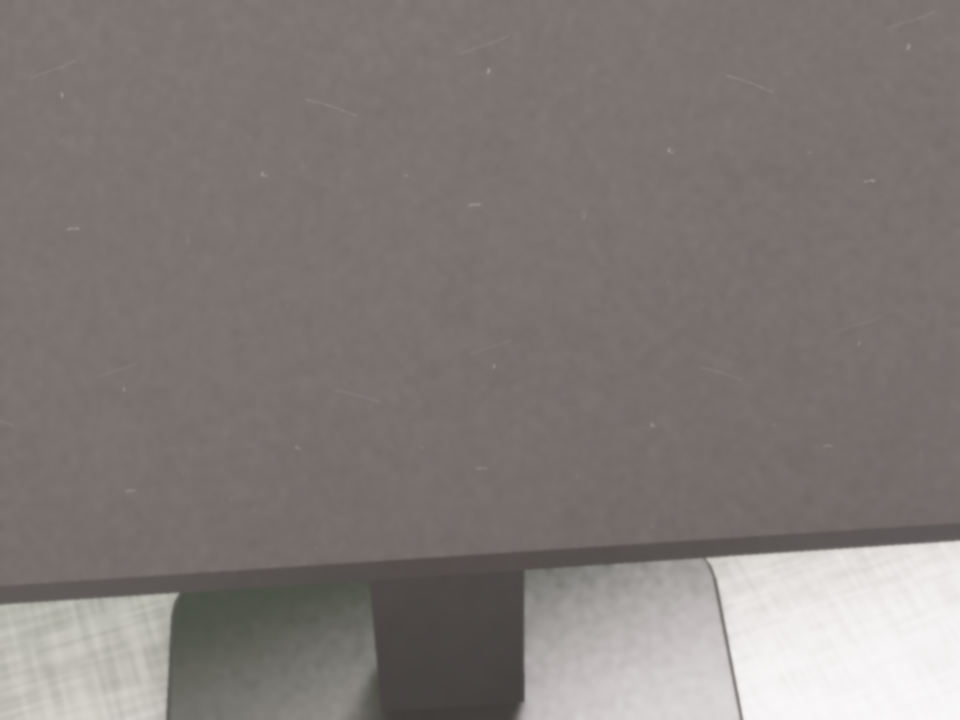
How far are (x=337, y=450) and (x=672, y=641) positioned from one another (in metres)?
0.205

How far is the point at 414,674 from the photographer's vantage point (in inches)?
29.53

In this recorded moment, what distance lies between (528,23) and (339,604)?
1.109 ft

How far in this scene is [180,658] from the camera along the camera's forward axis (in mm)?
785

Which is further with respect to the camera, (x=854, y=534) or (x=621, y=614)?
(x=621, y=614)

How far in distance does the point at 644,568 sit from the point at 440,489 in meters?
0.176

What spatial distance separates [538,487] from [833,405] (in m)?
0.100

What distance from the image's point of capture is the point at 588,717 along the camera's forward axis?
0.763 m

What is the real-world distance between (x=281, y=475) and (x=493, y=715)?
166 millimetres

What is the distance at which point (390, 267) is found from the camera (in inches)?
23.15

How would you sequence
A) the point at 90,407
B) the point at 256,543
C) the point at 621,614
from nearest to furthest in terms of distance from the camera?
1. the point at 90,407
2. the point at 256,543
3. the point at 621,614

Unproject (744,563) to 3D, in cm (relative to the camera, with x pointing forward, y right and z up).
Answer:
(82.6, 10.9, -8.4)

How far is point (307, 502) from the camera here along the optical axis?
2.167ft

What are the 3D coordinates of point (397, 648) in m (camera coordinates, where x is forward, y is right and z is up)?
(0.738, -0.030, -0.106)

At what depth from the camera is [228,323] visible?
60.0 cm

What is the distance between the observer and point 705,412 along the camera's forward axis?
0.643 metres

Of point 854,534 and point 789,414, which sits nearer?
point 789,414

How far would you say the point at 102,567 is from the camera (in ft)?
2.221

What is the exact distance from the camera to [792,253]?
595 mm

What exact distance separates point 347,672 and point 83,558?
0.474ft

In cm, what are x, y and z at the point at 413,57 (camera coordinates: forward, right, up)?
(53.4, -1.8, 8.1)

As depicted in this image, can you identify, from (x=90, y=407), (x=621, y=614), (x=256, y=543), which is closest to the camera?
(x=90, y=407)
